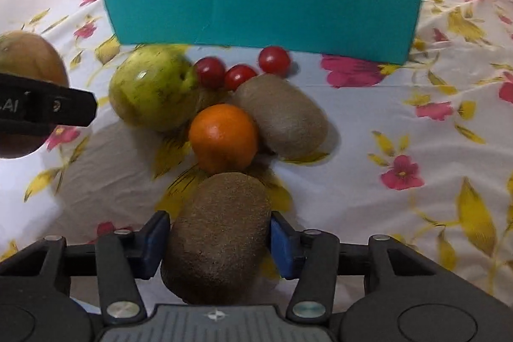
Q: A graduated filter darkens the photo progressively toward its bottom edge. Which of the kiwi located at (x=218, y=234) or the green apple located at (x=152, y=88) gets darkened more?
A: the kiwi
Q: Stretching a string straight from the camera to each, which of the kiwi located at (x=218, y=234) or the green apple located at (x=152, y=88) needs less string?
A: the kiwi
